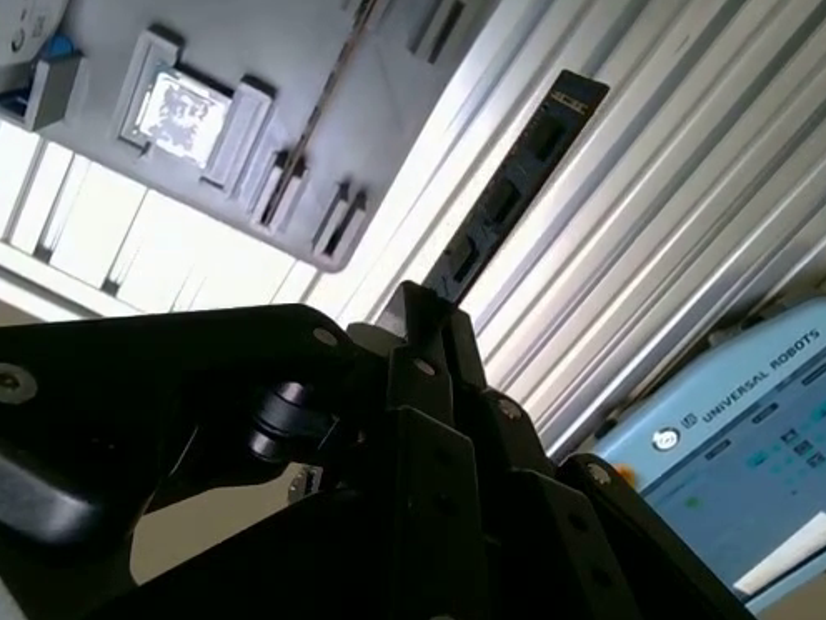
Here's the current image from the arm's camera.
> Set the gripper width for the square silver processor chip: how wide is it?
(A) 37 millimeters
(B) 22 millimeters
(A)
